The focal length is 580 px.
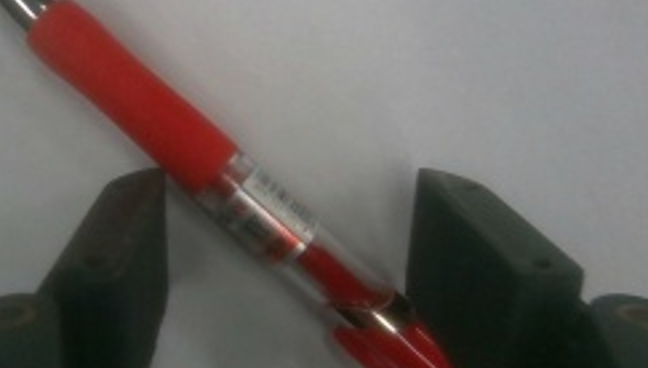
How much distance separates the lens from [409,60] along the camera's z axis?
0.114 meters

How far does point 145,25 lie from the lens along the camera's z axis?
0.103 meters

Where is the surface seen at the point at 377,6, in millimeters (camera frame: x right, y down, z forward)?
(10, -33, 111)

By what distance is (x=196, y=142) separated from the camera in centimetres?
9.8

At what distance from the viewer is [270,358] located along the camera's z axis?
0.115 metres

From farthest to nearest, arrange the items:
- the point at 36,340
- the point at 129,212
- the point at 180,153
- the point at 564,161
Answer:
1. the point at 564,161
2. the point at 180,153
3. the point at 129,212
4. the point at 36,340

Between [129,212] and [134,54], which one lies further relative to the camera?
[134,54]

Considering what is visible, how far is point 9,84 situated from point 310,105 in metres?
0.056

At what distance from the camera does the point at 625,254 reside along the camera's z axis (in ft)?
0.418

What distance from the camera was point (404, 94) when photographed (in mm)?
114

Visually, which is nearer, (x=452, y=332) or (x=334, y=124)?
(x=452, y=332)

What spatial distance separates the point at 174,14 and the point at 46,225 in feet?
0.152

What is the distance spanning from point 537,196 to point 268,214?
0.055m

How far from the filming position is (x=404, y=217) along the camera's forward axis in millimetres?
117

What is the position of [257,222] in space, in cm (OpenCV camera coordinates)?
(-1.2, 0.7, 10.2)

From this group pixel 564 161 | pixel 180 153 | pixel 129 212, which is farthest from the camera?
pixel 564 161

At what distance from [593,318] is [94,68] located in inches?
3.16

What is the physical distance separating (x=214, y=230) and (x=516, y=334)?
2.28 inches

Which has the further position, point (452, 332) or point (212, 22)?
point (212, 22)

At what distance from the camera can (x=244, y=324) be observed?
0.371 feet

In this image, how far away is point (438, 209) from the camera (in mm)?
89

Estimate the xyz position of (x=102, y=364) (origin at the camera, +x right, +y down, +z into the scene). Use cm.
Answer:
(-2.5, 2.1, 6.3)
